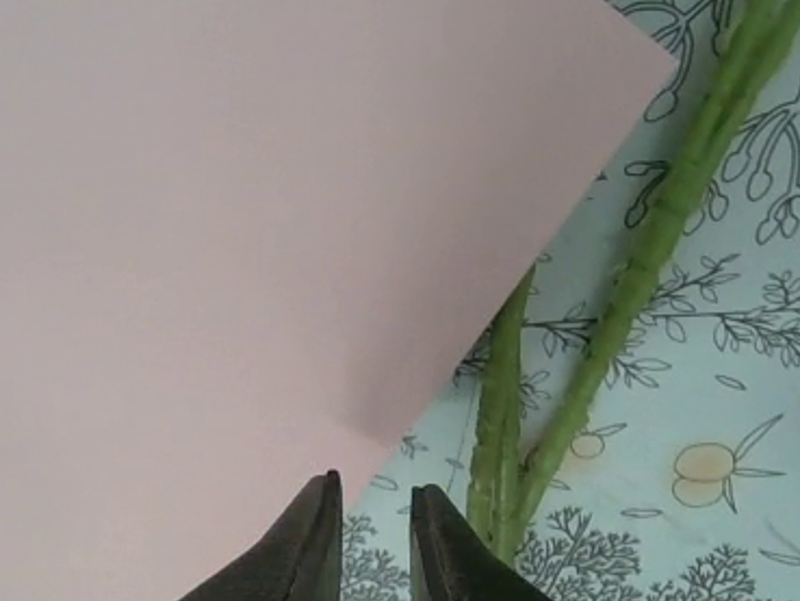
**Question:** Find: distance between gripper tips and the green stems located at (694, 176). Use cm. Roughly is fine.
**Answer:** Approx. 7 cm.

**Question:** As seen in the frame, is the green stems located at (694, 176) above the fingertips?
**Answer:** Yes.

